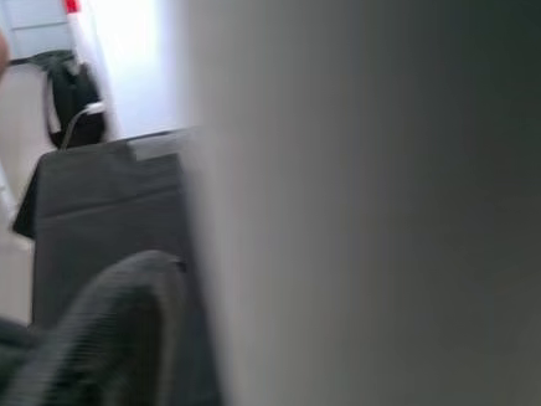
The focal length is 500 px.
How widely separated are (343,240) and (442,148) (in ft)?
0.064

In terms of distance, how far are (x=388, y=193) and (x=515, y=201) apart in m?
0.018

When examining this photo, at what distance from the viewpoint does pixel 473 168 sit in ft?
0.231

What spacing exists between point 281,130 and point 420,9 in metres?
0.036

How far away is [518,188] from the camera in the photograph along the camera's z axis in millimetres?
72

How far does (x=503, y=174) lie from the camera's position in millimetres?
71

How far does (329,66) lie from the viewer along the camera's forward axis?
0.051 m

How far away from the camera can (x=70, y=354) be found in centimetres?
6.5

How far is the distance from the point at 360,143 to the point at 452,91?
0.57 inches

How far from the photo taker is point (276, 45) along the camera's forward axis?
74 mm

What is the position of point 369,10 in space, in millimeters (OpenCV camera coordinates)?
(9, -18, 47)

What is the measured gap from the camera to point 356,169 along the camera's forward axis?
0.245 ft

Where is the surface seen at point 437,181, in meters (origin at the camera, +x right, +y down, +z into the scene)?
(0.024, -0.003, 0.073)

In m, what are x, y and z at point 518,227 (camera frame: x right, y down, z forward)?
(0.039, 0.004, 0.080)

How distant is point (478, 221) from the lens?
0.252 ft

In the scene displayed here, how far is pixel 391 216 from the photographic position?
77 mm
